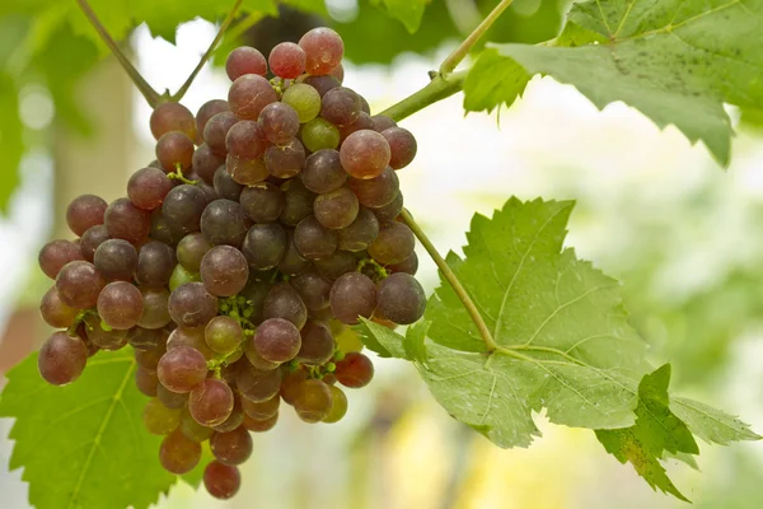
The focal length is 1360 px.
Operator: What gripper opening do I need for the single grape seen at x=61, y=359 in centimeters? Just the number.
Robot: 1.7
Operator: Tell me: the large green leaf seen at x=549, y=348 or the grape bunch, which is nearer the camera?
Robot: grape bunch
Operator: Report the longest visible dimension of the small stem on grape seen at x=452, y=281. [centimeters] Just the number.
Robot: 5.6
